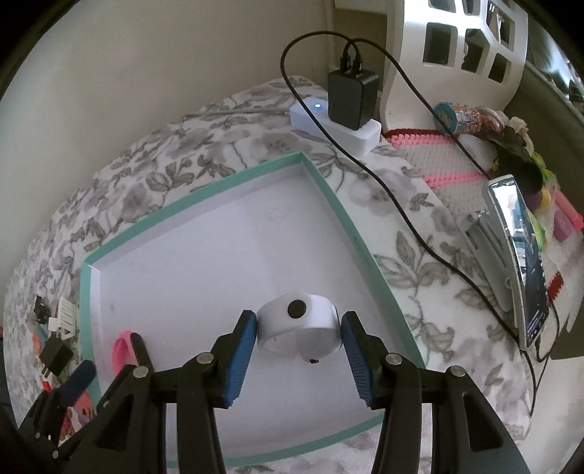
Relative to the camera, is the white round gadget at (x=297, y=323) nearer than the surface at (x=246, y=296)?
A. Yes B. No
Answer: A. Yes
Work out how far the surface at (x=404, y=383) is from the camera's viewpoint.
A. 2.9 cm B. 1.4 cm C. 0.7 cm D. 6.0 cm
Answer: D. 6.0 cm
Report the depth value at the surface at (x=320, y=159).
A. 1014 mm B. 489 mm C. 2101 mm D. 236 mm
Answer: D. 236 mm
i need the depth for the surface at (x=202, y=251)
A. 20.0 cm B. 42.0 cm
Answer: A. 20.0 cm
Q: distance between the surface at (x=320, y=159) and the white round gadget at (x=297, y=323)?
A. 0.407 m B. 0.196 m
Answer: B. 0.196 m
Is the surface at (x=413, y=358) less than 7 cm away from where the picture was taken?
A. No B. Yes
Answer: A. No
